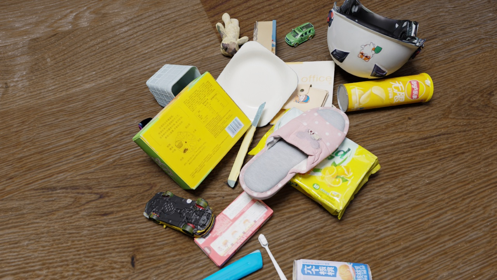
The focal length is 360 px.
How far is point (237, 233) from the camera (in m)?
0.702
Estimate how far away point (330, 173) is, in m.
0.733
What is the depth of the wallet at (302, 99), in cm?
86.1
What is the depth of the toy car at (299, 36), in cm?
100.7
